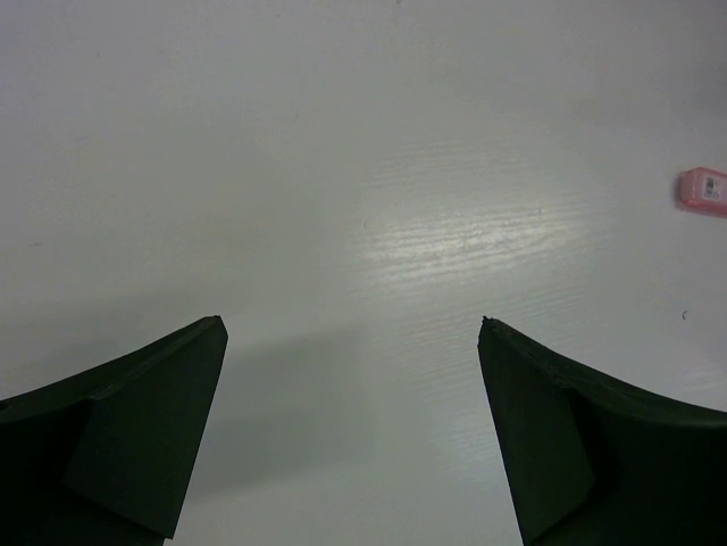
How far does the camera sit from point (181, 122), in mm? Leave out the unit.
254
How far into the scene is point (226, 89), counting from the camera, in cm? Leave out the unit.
25.9
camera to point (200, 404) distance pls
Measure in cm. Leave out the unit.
13.0
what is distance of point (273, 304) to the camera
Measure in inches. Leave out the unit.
10.1
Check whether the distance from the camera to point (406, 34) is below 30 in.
Yes
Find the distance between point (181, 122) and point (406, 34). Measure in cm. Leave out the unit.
14.7
